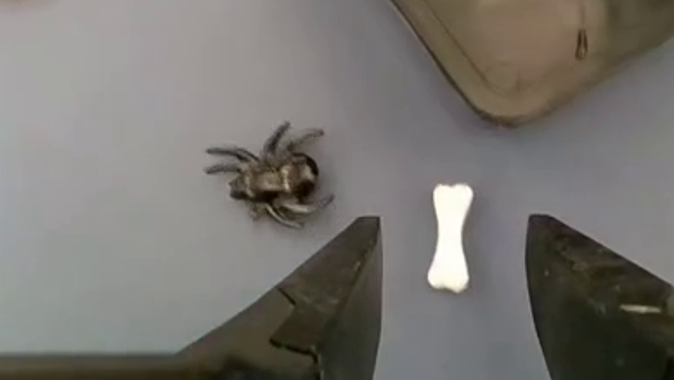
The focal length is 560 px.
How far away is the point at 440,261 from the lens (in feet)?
0.442

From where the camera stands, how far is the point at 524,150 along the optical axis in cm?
14.0

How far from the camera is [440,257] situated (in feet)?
0.442

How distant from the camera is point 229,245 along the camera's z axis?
14.8 centimetres

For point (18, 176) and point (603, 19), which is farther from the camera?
point (18, 176)

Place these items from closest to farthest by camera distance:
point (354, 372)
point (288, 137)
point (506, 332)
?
point (354, 372) < point (506, 332) < point (288, 137)

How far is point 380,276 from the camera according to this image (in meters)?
0.094

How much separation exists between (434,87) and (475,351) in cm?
6.8

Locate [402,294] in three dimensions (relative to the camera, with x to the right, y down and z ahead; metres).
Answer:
(0.016, 0.025, 0.137)

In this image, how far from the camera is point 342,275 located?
80mm

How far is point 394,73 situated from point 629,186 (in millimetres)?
67

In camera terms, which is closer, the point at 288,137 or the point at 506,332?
the point at 506,332

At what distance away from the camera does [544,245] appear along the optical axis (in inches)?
3.59

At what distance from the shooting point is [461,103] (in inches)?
5.77

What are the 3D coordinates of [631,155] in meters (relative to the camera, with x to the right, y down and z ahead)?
(0.074, -0.009, 0.135)

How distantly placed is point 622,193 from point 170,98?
4.84 inches

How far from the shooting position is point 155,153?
15.8 cm

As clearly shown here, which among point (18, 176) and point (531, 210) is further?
point (18, 176)

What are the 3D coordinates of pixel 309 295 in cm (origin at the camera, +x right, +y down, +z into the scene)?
(-0.3, 1.3, 7.5)

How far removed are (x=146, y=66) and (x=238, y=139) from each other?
0.037 meters

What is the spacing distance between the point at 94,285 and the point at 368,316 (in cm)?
9.3

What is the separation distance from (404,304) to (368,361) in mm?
50

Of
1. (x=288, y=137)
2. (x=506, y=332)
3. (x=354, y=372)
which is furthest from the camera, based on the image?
(x=288, y=137)
